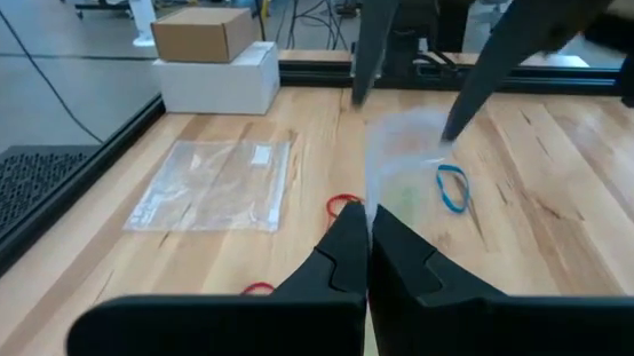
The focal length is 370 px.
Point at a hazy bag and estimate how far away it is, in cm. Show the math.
Location: (218, 184)
Endpoints: (150, 185), (284, 186)
Size in the image = sqrt((284 - 150)**2 + (186 - 185)**2) = 134 px
Actual size ~ 15.6 cm
Depth = focal length * actual size / size in the image = 370 * 15.6 / 134 = 43.1 cm
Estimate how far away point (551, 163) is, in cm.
44.8
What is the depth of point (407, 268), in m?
0.068
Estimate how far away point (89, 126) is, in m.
2.093
